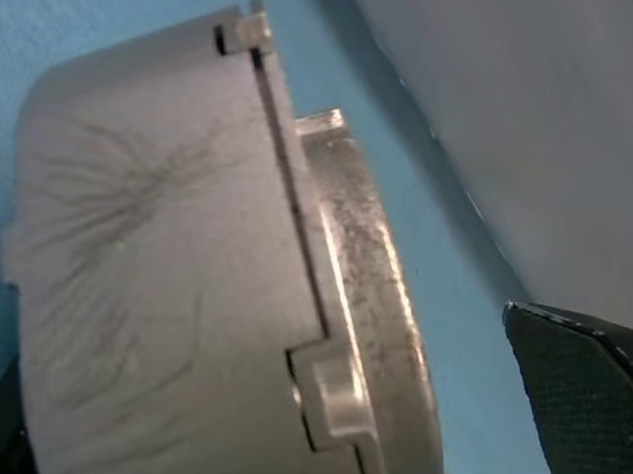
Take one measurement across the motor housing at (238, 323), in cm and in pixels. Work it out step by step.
Actual size ≈ 4.5 cm
Edges: (21, 381), (402, 280)
Size in pixels = √((402 - 21)² + (381 - 280)²) = 394 px
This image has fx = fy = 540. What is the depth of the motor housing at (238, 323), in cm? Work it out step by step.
Distance from the camera = focal length × actual size / size in pixels = 540 × 4.5 / 394 = 6.2 cm
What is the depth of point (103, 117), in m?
0.06
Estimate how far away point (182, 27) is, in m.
0.07
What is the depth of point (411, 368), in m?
0.06
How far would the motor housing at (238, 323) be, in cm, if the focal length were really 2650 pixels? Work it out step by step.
Distance from the camera = focal length × actual size / size in pixels = 2650 × 4.5 / 394 = 30.3 cm
